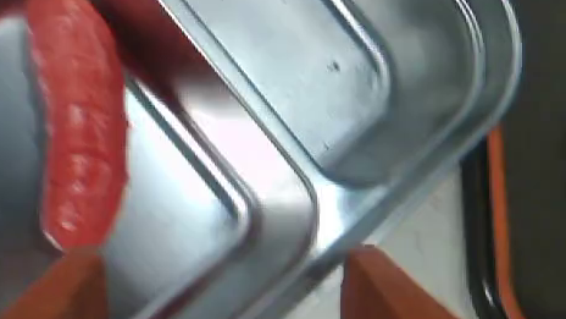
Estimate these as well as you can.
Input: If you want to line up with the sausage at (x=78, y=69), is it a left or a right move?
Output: left
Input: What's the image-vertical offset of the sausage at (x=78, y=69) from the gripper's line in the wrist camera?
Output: up by 2.3 cm
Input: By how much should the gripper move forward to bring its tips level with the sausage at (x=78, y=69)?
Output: approximately 9.0 cm
